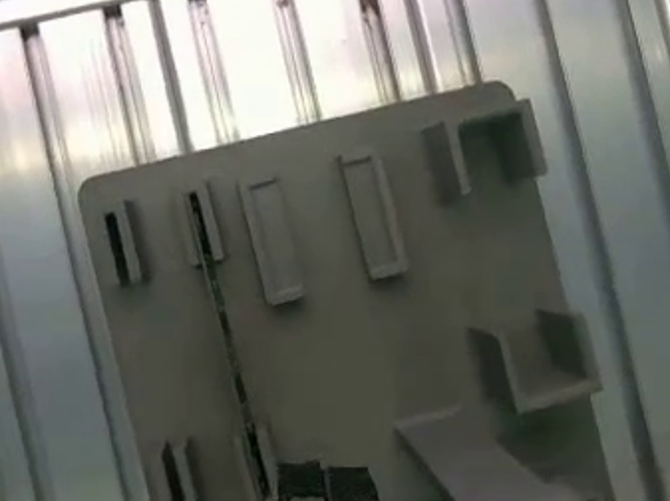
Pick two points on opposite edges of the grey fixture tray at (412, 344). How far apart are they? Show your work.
True size ≈ 19.8 cm
Edges: (134, 423), (575, 316)
Apparent size = sqrt((575 - 134)^2 + (423 - 316)^2) = 454 px
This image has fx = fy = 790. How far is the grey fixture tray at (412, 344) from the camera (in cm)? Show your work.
Distance from the camera = focal length * true size / apparent size = 790 * 19.8 / 454 = 34.5 cm
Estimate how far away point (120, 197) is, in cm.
35.6
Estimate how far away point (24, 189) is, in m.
0.366
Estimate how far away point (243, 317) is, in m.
0.356
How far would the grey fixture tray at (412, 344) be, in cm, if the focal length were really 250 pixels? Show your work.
Distance from the camera = focal length * true size / apparent size = 250 * 19.8 / 454 = 10.9 cm
